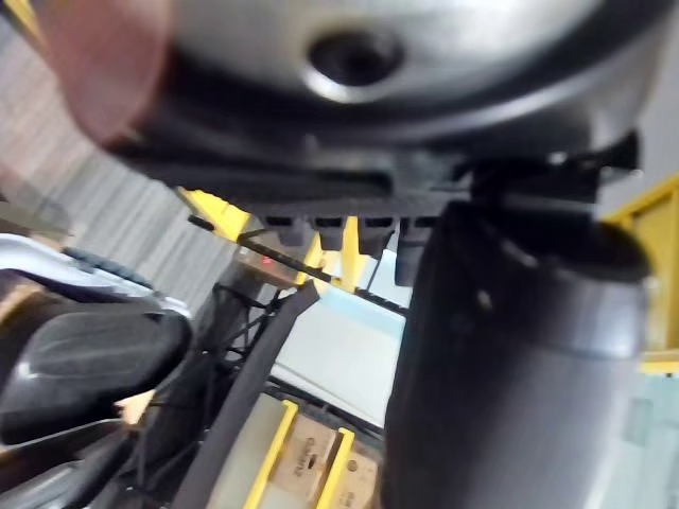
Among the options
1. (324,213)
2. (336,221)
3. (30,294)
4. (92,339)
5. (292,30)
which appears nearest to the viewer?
(292,30)

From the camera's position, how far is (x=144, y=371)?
473mm

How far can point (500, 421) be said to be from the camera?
4.8cm

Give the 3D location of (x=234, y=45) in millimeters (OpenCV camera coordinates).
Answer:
(-16, -31, 43)

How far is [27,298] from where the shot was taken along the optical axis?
0.278 metres

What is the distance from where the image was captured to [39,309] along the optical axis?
0.281 m

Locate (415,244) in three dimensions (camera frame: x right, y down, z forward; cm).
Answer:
(2.1, -1.0, 10.8)

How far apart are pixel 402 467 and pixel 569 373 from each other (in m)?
0.035

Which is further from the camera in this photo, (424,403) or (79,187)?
(79,187)

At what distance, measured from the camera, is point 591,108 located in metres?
0.046

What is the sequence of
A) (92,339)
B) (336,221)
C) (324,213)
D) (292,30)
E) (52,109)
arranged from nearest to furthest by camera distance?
(292,30) < (324,213) < (336,221) < (92,339) < (52,109)

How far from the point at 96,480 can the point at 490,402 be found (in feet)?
1.996

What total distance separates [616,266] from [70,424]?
0.531m

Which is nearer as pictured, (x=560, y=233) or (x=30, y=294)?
(x=560, y=233)

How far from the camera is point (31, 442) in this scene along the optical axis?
327 mm

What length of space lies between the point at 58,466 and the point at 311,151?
51.2 centimetres

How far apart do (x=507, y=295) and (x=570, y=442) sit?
0.023 m

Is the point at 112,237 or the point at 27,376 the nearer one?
the point at 27,376

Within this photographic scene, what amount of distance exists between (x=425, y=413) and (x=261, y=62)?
61mm

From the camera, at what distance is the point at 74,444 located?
1.241 ft

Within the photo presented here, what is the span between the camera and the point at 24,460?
32.2cm

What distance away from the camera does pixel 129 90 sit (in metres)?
0.046

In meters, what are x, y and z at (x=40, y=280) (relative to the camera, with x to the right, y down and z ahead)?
(-0.293, 0.008, 0.293)
